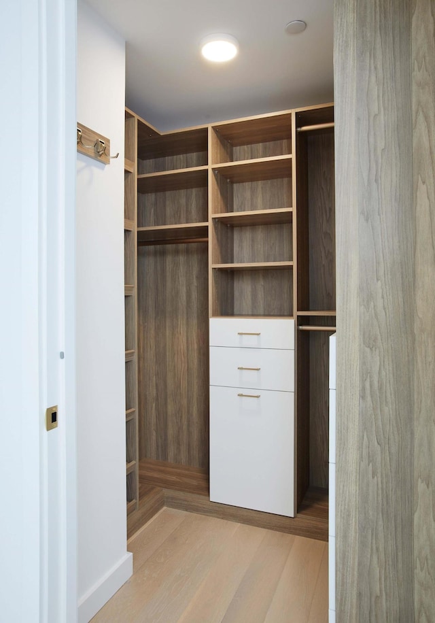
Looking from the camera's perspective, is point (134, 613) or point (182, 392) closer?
point (134, 613)

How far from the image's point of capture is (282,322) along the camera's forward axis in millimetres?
2424

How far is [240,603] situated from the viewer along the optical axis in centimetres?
186

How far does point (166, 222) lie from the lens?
3.18 m

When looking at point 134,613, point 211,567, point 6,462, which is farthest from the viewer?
point 211,567

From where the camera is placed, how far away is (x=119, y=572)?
6.37ft

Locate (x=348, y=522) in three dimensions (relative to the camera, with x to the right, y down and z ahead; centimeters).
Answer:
(36, 57, 115)

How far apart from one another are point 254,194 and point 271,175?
0.19 metres

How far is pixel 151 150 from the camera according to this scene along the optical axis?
2979mm

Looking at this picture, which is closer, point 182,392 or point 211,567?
point 211,567

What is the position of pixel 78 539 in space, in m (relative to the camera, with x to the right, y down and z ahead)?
(-0.56, 0.91, 1.70)

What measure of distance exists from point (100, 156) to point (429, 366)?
1.52 meters

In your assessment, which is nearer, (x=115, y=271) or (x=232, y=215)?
(x=115, y=271)

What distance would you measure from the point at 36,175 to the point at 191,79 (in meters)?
1.78

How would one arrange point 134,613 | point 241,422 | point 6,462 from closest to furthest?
point 6,462 < point 134,613 < point 241,422

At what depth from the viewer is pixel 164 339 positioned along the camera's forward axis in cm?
320

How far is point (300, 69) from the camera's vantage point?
2340 mm

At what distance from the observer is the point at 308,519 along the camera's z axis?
2.39m

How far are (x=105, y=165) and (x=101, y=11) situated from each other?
2.10 feet

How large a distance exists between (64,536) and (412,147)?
1303 millimetres

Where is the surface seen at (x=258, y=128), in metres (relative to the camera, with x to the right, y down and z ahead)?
(0.25, -1.13, 2.61)

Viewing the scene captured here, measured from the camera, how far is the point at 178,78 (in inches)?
94.7

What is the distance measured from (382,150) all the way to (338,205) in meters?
0.17
